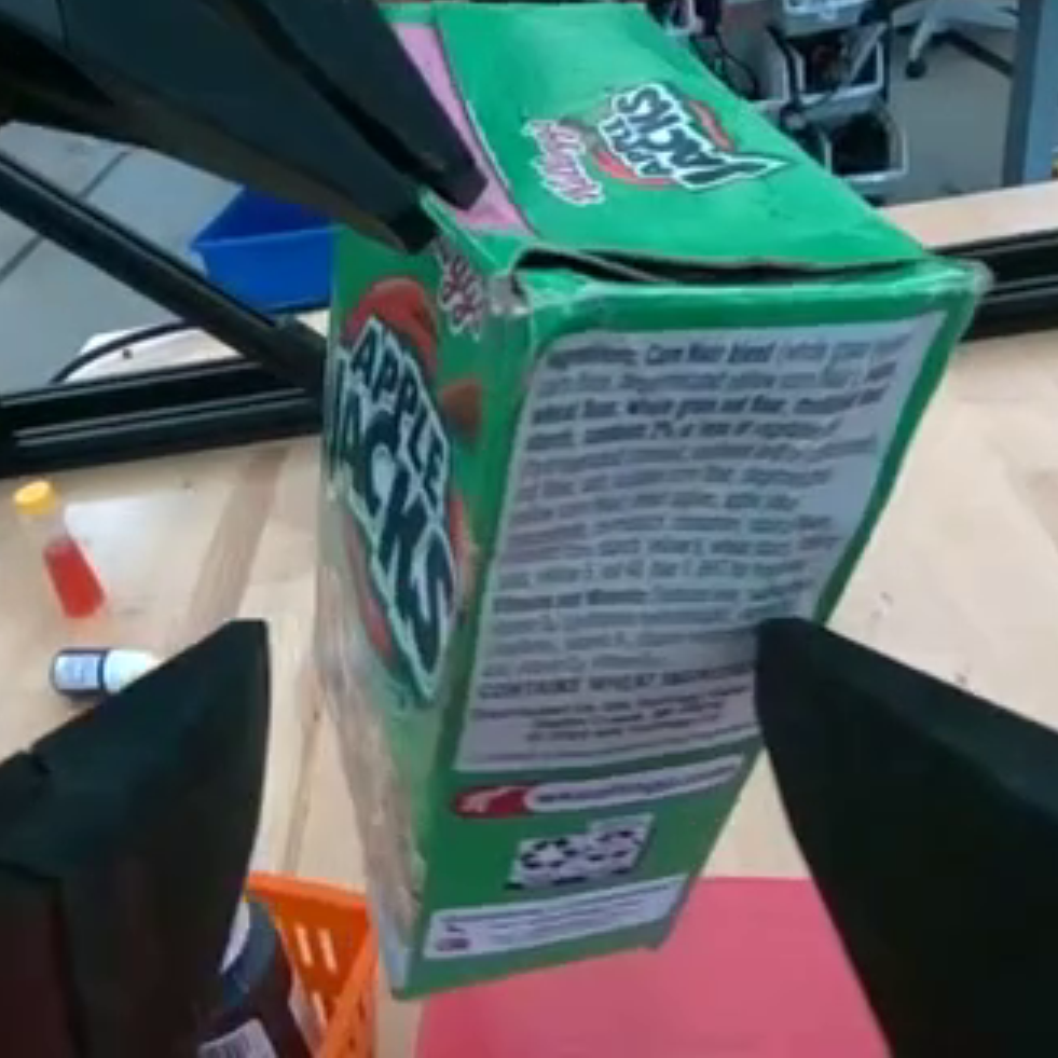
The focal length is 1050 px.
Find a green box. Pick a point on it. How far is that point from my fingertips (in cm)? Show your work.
Where the fingertips would meet: pixel (513, 658), depth ≈ 10.9 cm
Green box: pixel (616, 441), depth ≈ 8.8 cm
Forward = object depth − fingertip depth = 8.8 − 10.9 = -2.1 cm
Right of the fingertips ≈ 0.7 cm
Down from the fingertips ≈ -2.2 cm
Distance = √(forward² + right² + down²) = √((-2.1)² + 0.7² + (-2.2)²) = 3.1 cm
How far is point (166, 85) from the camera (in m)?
0.096
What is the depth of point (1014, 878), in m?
0.067
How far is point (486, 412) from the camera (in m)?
0.086
